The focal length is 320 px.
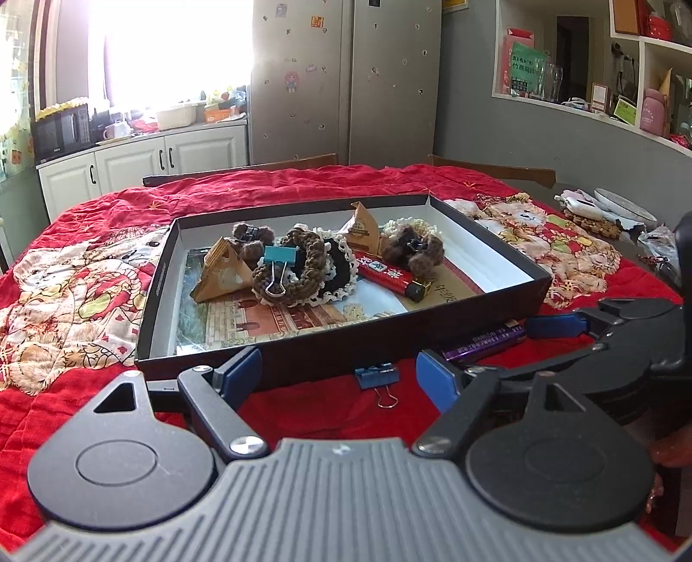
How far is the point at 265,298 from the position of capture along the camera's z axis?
0.24 metres

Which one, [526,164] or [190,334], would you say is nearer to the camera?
[190,334]

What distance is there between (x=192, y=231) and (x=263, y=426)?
0.24m

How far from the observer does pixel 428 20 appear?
116.7 centimetres

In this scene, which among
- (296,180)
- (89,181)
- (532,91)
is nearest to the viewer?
(296,180)

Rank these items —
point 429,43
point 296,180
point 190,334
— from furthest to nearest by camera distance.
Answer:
point 429,43 > point 296,180 > point 190,334

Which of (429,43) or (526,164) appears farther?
(429,43)

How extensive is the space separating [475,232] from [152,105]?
2.13 meters

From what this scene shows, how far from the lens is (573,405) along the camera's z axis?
0.07 m

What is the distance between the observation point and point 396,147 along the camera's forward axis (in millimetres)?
1472

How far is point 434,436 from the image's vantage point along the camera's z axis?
0.207ft

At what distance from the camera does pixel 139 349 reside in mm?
160

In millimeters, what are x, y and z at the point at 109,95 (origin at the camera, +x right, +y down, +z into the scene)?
(-1557, -1197, 1472)

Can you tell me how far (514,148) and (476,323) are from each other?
47.66 inches

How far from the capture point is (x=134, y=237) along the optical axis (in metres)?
0.36

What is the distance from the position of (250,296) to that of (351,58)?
1358mm

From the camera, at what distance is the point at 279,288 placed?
0.24m

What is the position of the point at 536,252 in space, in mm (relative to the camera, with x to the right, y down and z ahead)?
(252, -29, 364)

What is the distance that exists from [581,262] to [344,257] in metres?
0.33

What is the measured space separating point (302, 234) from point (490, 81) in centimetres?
137.1

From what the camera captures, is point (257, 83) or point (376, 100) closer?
point (257, 83)

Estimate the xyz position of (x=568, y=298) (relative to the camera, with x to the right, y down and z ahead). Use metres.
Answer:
(0.235, 0.024, 0.275)

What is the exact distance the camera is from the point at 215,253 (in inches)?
9.30
